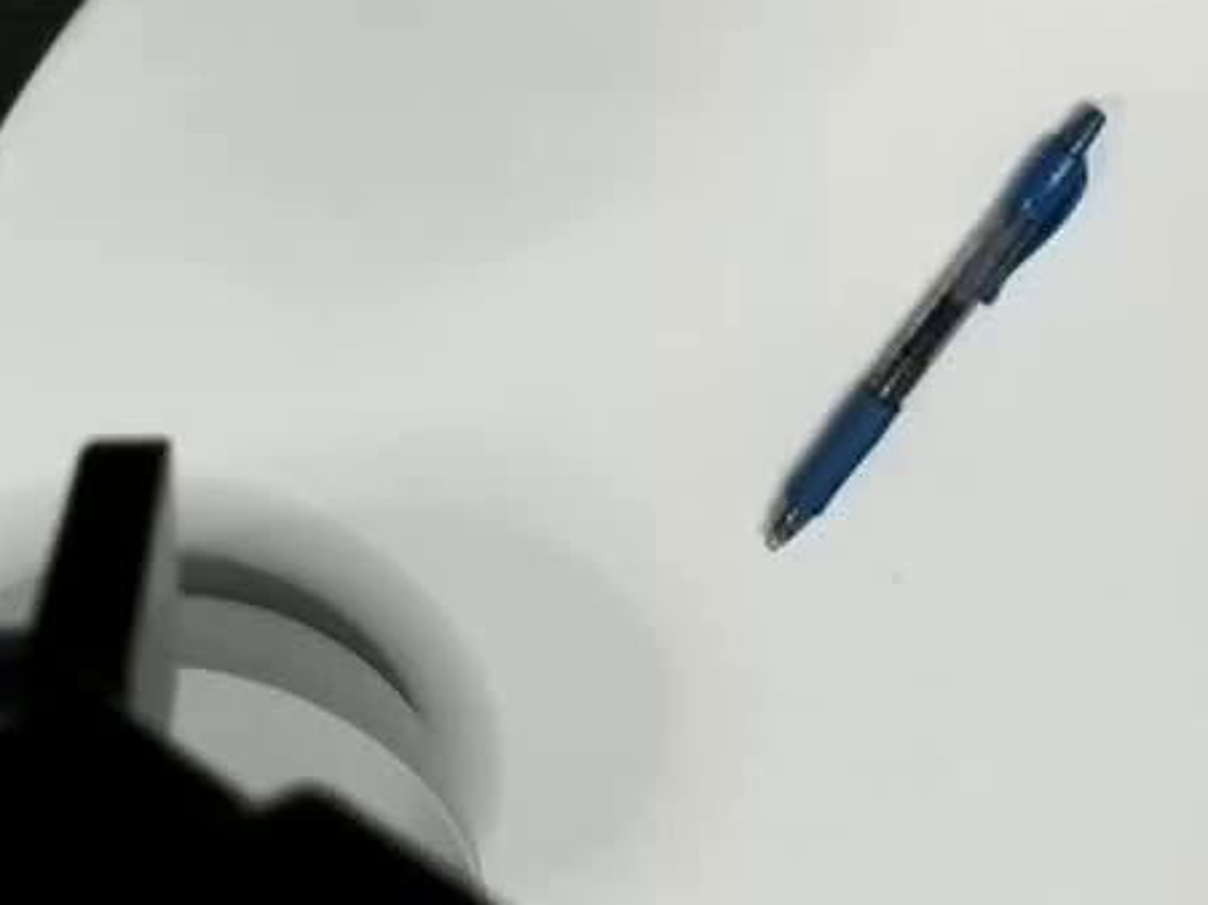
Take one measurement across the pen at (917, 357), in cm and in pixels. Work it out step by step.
True size: about 13.3 cm
Edges: (774, 547), (1102, 114)
Size in the image = sqrt((1102 - 774)^2 + (547 - 114)^2) = 543 px
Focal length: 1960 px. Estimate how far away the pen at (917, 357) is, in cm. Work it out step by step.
Distance = focal length * true size / size in the image = 1960 * 13.3 / 543 = 48.0 cm
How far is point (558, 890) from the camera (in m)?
0.56
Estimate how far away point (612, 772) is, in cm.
54.8
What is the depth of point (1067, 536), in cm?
50.3
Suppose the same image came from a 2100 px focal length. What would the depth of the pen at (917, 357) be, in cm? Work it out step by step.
Distance = focal length * true size / size in the image = 2100 * 13.3 / 543 = 51.4 cm
